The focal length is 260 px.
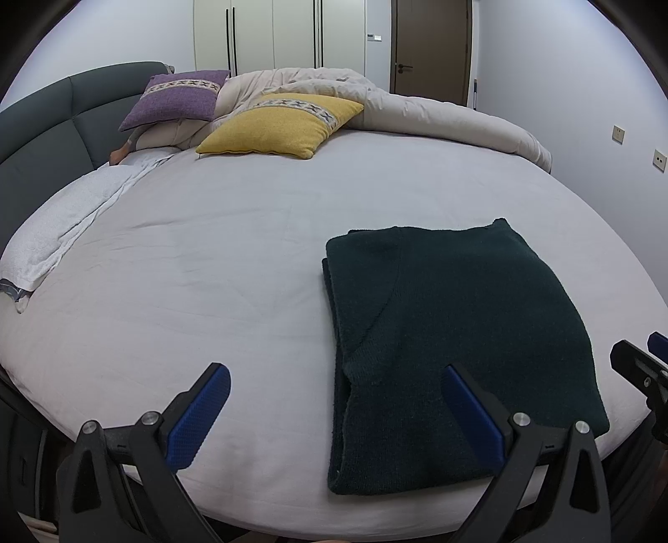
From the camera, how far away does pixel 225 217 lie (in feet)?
1.189

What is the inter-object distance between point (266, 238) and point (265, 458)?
254 mm

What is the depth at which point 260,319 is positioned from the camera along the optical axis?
224 mm

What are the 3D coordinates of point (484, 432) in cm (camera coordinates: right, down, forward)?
(5.2, 4.9, 6.6)

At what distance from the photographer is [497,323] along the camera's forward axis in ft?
0.624

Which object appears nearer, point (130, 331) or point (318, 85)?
point (130, 331)

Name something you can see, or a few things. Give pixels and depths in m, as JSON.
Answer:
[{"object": "yellow cushion", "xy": [280, 125], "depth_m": 0.574}, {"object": "bunched beige duvet", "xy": [418, 113], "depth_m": 0.687}, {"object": "bed", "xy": [209, 259], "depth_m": 0.288}, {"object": "purple cushion", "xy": [175, 100], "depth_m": 0.647}, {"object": "dark green sweater", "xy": [455, 334], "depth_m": 0.191}]

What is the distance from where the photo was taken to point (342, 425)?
0.149 meters

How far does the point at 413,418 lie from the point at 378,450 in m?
0.032

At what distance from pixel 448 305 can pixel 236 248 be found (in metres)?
0.250

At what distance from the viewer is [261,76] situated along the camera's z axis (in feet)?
2.816

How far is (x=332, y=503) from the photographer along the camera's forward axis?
4.66 inches

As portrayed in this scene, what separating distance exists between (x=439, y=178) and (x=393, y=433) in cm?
51.2

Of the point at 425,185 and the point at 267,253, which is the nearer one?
the point at 267,253

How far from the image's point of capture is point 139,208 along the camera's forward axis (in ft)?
1.445

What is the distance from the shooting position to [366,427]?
144 mm

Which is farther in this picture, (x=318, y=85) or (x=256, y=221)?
(x=318, y=85)

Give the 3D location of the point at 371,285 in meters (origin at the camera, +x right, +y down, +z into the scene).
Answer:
(0.036, -0.002, 0.243)
